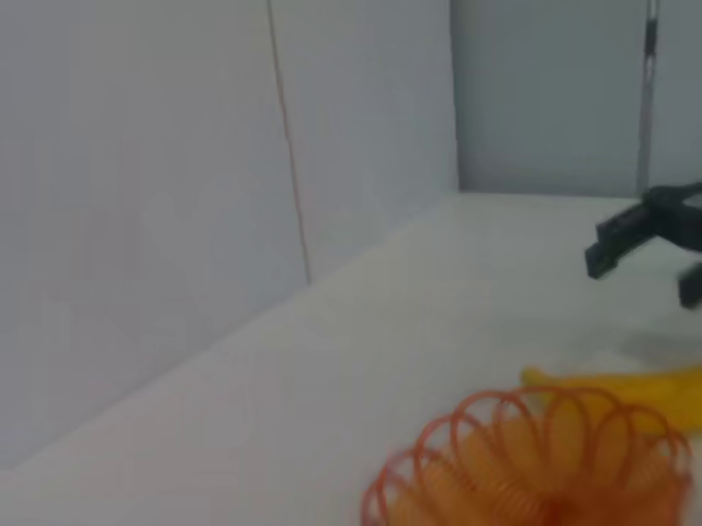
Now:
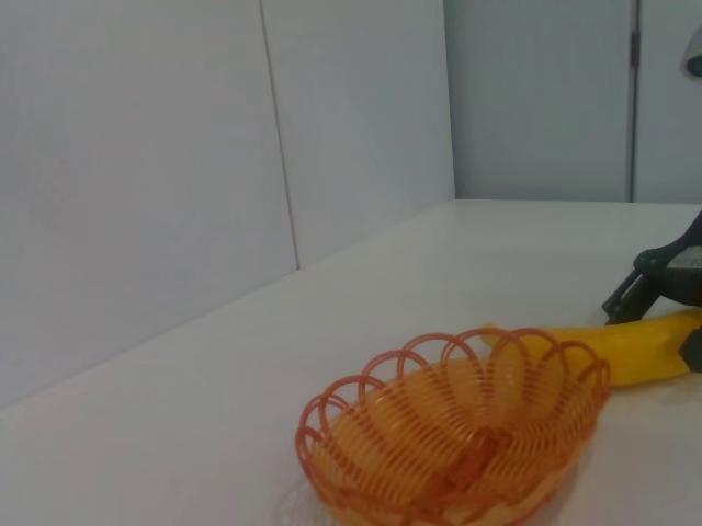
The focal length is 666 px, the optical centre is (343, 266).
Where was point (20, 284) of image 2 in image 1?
[27, 333]
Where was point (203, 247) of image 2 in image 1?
[214, 271]
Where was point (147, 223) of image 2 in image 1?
[157, 252]
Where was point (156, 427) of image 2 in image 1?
[186, 492]
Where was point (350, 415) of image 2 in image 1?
[409, 496]
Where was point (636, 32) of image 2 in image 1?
[651, 21]
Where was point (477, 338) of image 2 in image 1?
[515, 374]
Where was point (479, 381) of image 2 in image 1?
[537, 444]
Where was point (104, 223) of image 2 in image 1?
[113, 257]
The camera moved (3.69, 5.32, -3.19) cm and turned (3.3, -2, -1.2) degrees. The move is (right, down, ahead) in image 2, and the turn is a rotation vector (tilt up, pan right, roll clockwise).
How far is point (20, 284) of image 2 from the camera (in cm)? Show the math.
In image 1: (27, 333)
Lens distortion: small
Corrected for the turn = (27, 333) rotated by (-3.3, 2, 1.2) degrees = (51, 364)
Parallax in y = 364 - 284 = 80 px
Pixels from centre = 364 - 266 = 98 px
Depth = (focal length * move down - pixels from centre * move ahead) / parallax = (666 * 5.32 - 98 * (-3.19)) / 80 = (3543.12 - (-312.62)) / 80 = 3855.74 / 80 = 48.2 cm
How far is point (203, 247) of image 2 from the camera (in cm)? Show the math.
In image 1: (214, 271)
Lens distortion: small
Corrected for the turn = (214, 271) rotated by (-3.3, 2, 1.2) degrees = (237, 307)
Parallax in y = 307 - 247 = 60 px
Pixels from centre = 307 - 266 = 41 px
Depth = (focal length * move down - pixels from centre * move ahead) / parallax = (666 * 5.32 - 41 * (-3.19)) / 60 = (3543.12 - (-130.79)) / 60 = 3673.91 / 60 = 61.2 cm
